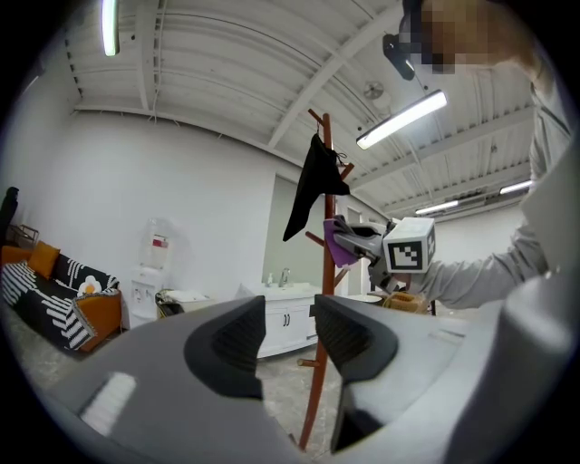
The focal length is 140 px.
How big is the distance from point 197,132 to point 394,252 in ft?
7.789

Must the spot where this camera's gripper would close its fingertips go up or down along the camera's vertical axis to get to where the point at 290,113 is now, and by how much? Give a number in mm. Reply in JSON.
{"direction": "up", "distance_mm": 1365}

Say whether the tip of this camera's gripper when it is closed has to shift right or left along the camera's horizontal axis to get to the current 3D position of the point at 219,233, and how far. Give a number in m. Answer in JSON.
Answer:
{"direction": "left", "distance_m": 0.842}

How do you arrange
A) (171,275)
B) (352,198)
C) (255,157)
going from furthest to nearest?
(352,198), (255,157), (171,275)

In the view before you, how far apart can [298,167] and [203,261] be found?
2.059 metres

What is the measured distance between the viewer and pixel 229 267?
4.721 ft

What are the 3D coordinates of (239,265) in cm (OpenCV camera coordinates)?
(-61.9, 40.4, 150.4)

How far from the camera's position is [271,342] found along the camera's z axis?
1075 millimetres

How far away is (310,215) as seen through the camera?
7.730 ft

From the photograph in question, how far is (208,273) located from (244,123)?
1982mm

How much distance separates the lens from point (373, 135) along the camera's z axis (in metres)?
1.240

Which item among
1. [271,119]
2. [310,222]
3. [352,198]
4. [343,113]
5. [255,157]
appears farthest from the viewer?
[352,198]

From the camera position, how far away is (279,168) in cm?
206.2

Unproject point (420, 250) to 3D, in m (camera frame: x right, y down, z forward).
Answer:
(0.191, 0.030, 0.160)

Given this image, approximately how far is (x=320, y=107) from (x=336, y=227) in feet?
5.850

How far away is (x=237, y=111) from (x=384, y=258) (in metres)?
2.147

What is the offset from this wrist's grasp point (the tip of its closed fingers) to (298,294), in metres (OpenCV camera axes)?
(0.050, 0.605, 1.204)

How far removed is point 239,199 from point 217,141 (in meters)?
0.937

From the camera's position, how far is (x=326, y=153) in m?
0.323

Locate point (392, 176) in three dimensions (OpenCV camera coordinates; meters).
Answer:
(1.990, -1.083, 2.264)

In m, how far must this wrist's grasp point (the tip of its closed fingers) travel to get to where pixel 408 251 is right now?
0.183

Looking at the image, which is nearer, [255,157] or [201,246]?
[201,246]

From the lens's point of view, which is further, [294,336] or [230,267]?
[230,267]

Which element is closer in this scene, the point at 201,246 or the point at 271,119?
the point at 201,246

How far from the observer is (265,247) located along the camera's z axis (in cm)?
171.5

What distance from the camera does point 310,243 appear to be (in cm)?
218.9

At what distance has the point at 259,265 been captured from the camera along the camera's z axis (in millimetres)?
1624
